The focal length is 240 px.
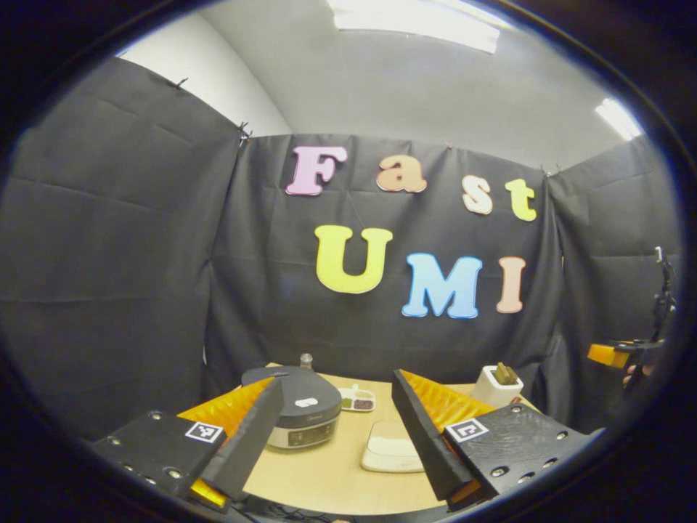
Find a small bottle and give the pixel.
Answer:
(306,360)

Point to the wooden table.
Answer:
(321,479)

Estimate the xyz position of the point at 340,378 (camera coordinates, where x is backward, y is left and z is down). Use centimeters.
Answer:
(-91.1, 3.2, 58.5)

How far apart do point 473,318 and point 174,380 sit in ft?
4.21

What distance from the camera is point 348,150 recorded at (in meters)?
1.05

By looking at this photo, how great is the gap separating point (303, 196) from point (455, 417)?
1104 mm

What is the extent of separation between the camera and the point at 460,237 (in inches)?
35.69

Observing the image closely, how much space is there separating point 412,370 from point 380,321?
0.979 ft

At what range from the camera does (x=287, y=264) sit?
1.02 m

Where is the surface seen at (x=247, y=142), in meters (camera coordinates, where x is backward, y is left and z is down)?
(-1.094, 0.575, -0.790)

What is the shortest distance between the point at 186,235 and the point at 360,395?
100.0 centimetres

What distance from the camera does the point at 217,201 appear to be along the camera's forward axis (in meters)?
0.96

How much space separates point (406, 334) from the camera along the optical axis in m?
0.90

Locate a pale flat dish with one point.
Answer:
(390, 447)

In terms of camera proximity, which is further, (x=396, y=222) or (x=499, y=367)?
(x=396, y=222)

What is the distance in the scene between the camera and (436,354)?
87.1 cm

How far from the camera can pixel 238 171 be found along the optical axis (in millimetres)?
1053

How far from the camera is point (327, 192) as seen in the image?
103.6 centimetres

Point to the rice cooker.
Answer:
(296, 407)

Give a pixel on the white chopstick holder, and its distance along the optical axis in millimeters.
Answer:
(498,386), 497 millimeters

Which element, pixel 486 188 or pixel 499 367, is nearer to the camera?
pixel 499 367
